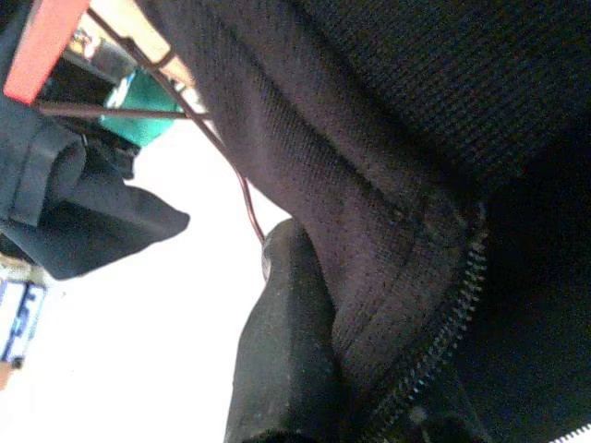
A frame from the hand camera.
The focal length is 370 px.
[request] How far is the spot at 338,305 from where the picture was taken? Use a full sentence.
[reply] The camera sees the spot at 338,305 at a depth of 2.4 in.
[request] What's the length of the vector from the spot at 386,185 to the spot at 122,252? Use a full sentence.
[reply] The spot at 386,185 and the spot at 122,252 are 21.0 in apart.
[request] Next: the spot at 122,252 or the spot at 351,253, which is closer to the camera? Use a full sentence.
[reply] Between the spot at 122,252 and the spot at 351,253, the one more in the foreground is the spot at 351,253.
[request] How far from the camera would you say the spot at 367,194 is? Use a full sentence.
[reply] The distance between the lens and the spot at 367,194 is 2.5 in.
